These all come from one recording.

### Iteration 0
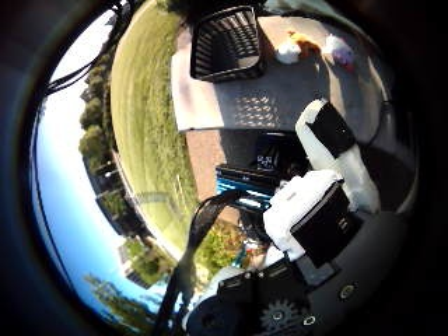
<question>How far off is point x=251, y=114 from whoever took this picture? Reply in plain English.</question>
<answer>1.4 feet or so.</answer>
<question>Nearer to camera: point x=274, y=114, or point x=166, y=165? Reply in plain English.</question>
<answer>Point x=274, y=114 is in front.</answer>
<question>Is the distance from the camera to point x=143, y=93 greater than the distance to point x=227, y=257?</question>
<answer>Yes</answer>
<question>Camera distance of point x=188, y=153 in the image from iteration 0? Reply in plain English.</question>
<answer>I'd say 5.3 feet.</answer>

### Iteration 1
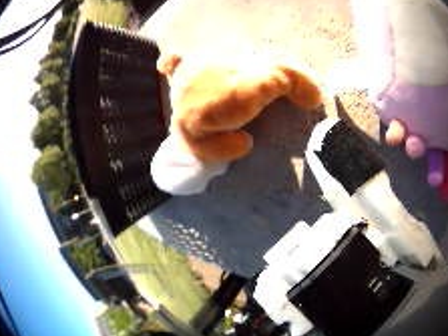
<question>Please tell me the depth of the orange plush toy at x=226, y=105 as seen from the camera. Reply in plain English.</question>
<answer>It's roughly 0.3 feet from the lens.</answer>
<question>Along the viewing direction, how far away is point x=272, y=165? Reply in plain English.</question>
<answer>0.6 feet, roughly.</answer>
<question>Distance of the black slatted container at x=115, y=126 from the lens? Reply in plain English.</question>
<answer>I'd say 0.6 feet.</answer>
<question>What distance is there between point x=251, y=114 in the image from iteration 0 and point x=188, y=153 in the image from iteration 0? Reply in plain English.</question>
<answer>Best guess: 4.5 feet.</answer>
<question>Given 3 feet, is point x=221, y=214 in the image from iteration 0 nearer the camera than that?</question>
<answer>No</answer>
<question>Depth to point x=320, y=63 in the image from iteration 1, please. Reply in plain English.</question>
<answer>That's 0.4 feet.</answer>
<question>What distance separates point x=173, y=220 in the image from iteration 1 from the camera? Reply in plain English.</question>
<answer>1.2 feet, roughly.</answer>
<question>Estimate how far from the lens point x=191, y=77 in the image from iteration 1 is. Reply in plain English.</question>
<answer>Roughly 0.3 feet from the viewpoint.</answer>
